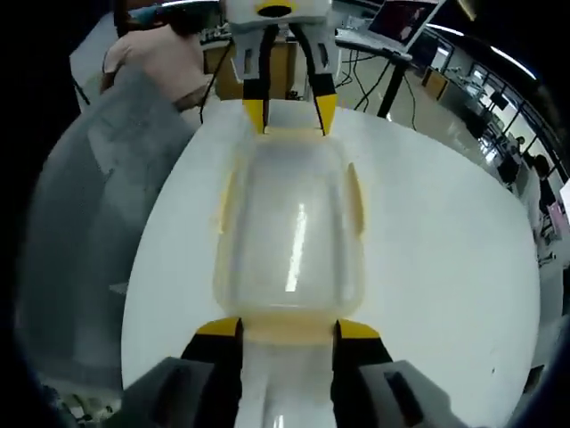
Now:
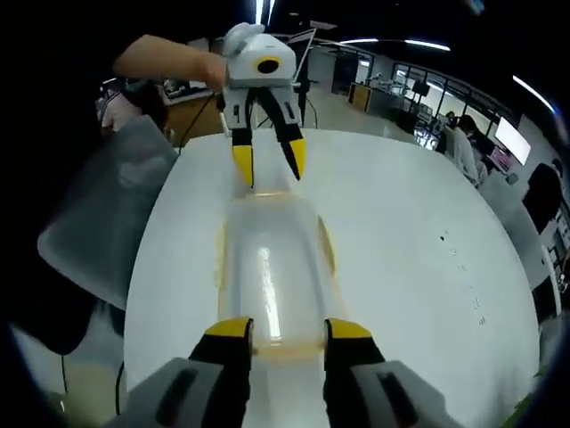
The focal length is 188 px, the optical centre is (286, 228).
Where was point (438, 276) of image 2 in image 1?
out of view
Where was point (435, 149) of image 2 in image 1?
[498, 167]
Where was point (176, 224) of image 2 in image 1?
[162, 325]
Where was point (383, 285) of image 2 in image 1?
out of view
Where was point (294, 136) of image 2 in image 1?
moved
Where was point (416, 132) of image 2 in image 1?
[482, 139]
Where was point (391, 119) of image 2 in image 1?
[462, 117]
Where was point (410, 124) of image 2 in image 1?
[478, 130]
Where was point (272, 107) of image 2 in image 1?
moved
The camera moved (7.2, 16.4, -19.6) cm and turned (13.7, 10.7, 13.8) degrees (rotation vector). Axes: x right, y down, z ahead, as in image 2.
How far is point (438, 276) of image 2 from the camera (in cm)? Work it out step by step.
In image 1: out of view, so can't triangulate
Depth by eye ≈ 24.5 cm
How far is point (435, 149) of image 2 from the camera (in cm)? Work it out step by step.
In image 1: (498, 167)
Lens distortion: too large to triangulate
Depth by eye ≈ 270.7 cm
